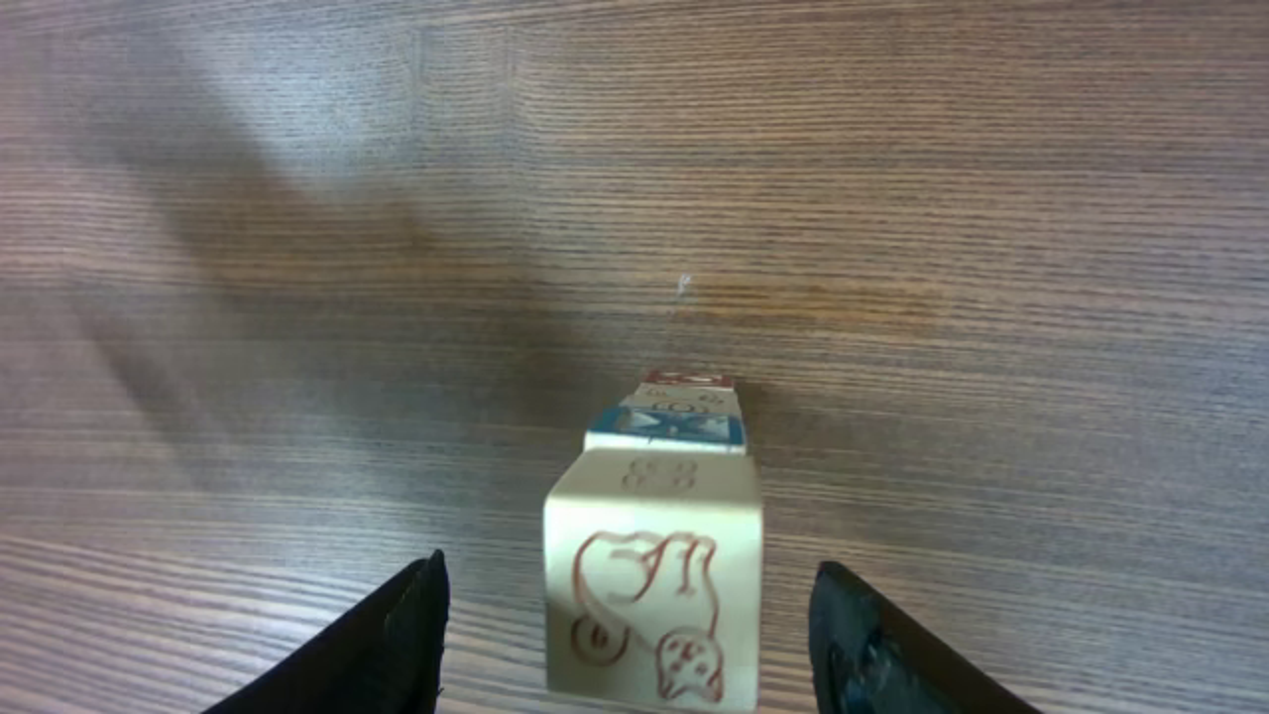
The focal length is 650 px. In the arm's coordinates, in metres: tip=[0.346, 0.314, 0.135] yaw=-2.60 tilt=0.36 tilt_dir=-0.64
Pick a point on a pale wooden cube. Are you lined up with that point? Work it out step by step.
Pale wooden cube: at (655, 512)
Going straight down, the gripper lands at: (626, 591)
Error right in the image ≈ 0.004 m
Error up in the image ≈ 0.014 m
Image right, in the arm's axes = (cos(yaw), sin(yaw)) = (cos(-2.60), sin(-2.60)) = (-0.857, -0.516)
Image up, in the arm's axes = (-sin(yaw), cos(yaw)) = (0.516, -0.857)
Move = error right × image right + error up × image up = 0.004 × (-0.857, -0.516) + 0.014 × (0.516, -0.857) = (0.004, -0.014) m
Goal = tip + move = (0.346, 0.314) + (0.004, -0.014) = (0.350, 0.300) m
Distance to move = √(0.004² + (-0.014)²) = 0.015 m
Lined up (within 0.02 m)? 0.015 < 0.02, so yes
